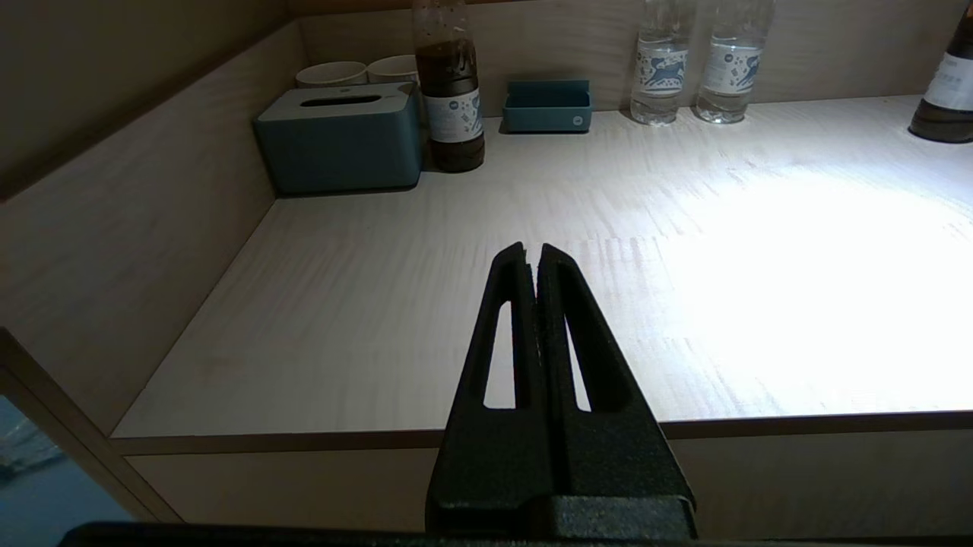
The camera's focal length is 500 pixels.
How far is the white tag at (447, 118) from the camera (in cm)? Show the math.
Physical span ≈ 5.8 cm
Endpoints: (428, 121), (480, 114)
Apparent span = √((480 - 428)² + (121 - 114)²) = 52 px
Depth = focal length · physical span / apparent span = 500 · 5.8 / 52 = 55.8 cm
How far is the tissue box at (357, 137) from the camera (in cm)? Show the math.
Physical span ≈ 16.8 cm
Endpoints: (259, 143), (419, 134)
Apparent span = √((419 - 259)² + (143 - 134)²) = 160 px
Depth = focal length · physical span / apparent span = 500 · 16.8 / 160 = 52.5 cm
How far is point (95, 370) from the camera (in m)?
0.305
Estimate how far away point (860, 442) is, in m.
0.316
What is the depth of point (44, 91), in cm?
29.7
